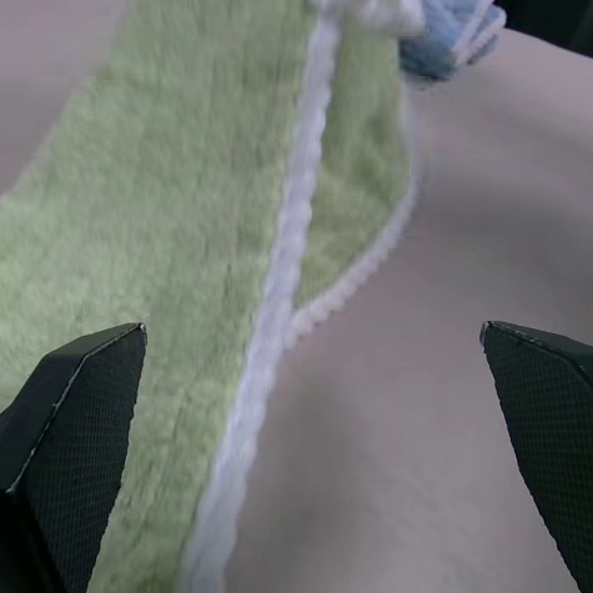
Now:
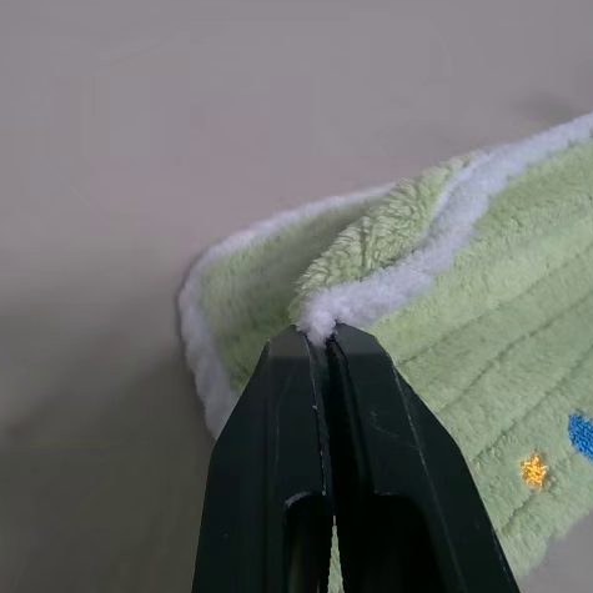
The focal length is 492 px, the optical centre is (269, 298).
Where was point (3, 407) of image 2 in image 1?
out of view
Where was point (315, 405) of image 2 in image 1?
on the gripper
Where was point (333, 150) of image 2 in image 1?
out of view
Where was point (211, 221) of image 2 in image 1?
out of view
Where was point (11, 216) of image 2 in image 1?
out of view
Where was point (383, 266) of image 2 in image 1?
out of view
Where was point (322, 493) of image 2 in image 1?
on the gripper
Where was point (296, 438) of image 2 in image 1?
on the gripper
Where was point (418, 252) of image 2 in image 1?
out of view
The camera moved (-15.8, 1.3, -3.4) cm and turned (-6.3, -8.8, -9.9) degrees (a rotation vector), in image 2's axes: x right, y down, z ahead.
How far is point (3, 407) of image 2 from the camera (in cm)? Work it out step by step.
In image 1: out of view, so can't triangulate
Depth by eye ~ 12.3 cm
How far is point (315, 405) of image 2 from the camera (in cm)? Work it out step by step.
In image 1: it moves with the camera, so can't triangulate
Depth by eye ~ 6.9 cm
